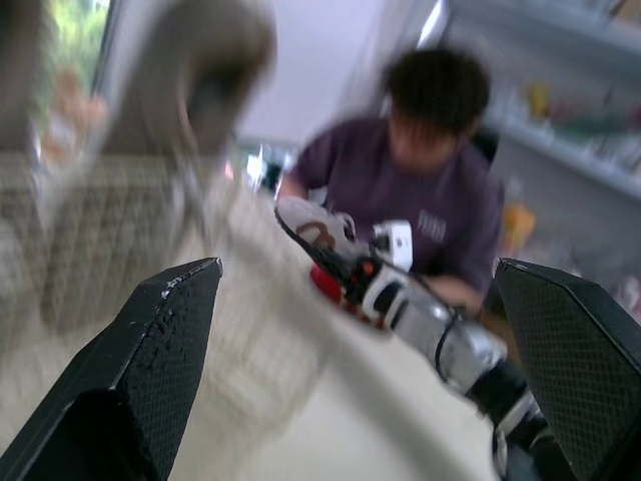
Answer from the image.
### Give me the direct distance from pixel column 104, row 355 to pixel column 378, row 427. Measure in cm. Don't use digits.
thirty-six centimetres

### Order pixel column 400, row 145 and pixel column 329, row 269 by distance to the camera: which is closest?
pixel column 329, row 269

### At what distance from the camera does pixel column 411, row 299 appear? Measure in cm. Don't use digits.
forty centimetres

### Estimate depth: pixel column 191, row 129. Measure in cm. Don't use digits.
twenty-one centimetres

### Is pixel column 378, row 427 out past 70 centimetres from the camera? (yes/no)
no

### distance pixel column 118, row 336 and pixel column 191, row 129
Measure in cm. Don't use digits.
seventeen centimetres

